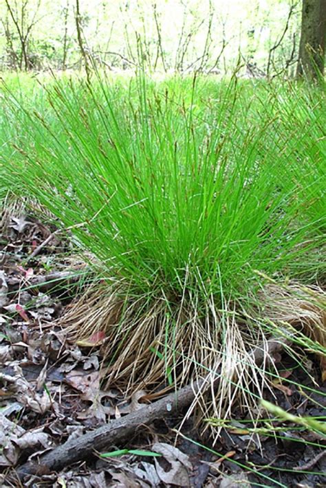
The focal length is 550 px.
<question>i need the depth for the dry stick at (x=129, y=423)
Report lengths in metres. Number only.</question>
<answer>1.22</answer>
<question>If I drew a straight line from the dry stick at (x=129, y=423) to the reddish leaf at (x=93, y=340), how long would it be? Report lengths in metres. Number only.</question>
<answer>0.31</answer>
<question>Please report the distance between the lens and the fallen leaf at (x=32, y=439). Report lengths in metres. Number only.</question>
<answer>1.20</answer>
<question>How far do you reckon the fallen leaf at (x=32, y=439) is from the spot at pixel (x=250, y=417)? Report lengths in metres. Number only.</question>
<answer>0.49</answer>
